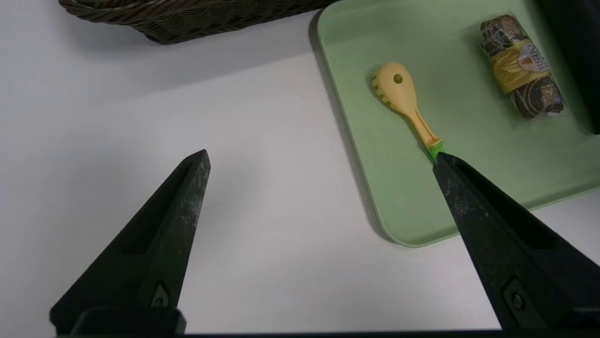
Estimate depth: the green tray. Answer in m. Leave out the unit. 0.313
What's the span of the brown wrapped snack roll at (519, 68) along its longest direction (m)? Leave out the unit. 0.111
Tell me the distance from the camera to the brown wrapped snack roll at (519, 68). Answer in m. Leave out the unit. 0.302
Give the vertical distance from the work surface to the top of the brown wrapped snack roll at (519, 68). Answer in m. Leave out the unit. 0.034
